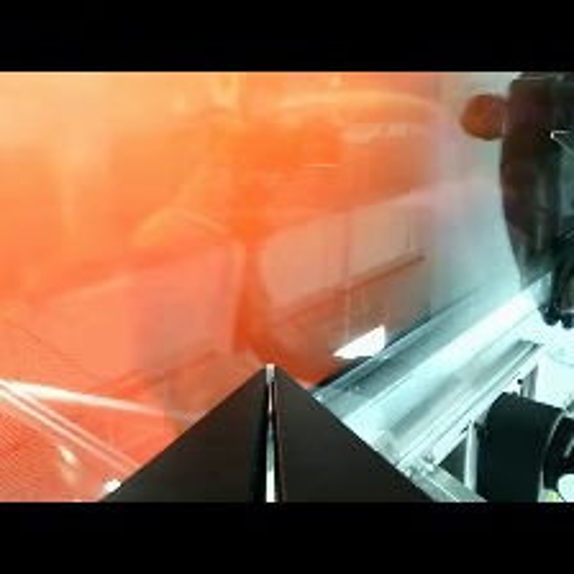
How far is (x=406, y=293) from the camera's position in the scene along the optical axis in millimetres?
561

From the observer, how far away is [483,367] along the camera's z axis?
738 mm

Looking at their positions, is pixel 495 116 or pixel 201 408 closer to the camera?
pixel 201 408

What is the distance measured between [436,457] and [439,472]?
3.4cm

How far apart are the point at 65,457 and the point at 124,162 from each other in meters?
0.154

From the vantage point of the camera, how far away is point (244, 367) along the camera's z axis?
407 millimetres

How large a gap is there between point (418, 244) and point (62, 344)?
1.162ft

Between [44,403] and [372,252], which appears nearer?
[44,403]

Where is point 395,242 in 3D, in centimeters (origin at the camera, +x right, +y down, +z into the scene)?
(10.9, -4.7, 52.2)

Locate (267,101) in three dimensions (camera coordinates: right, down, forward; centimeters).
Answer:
(0.0, -11.6, 36.3)

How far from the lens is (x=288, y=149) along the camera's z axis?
0.387 m

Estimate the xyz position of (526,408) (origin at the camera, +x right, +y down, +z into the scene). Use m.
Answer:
(0.290, 0.125, 0.688)

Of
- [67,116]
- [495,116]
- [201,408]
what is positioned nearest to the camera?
[67,116]

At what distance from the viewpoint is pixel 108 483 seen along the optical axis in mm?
340

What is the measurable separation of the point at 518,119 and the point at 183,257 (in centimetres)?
46.7

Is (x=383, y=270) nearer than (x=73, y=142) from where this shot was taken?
No

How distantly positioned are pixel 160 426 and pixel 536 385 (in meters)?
0.659

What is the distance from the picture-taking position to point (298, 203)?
0.409 m

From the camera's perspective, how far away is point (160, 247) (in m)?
0.330

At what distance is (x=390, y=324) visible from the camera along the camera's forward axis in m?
0.549

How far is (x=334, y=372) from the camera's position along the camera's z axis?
1.624ft

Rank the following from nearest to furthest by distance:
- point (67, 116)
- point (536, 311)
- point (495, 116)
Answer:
point (67, 116), point (495, 116), point (536, 311)

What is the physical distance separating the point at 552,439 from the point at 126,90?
0.577 metres
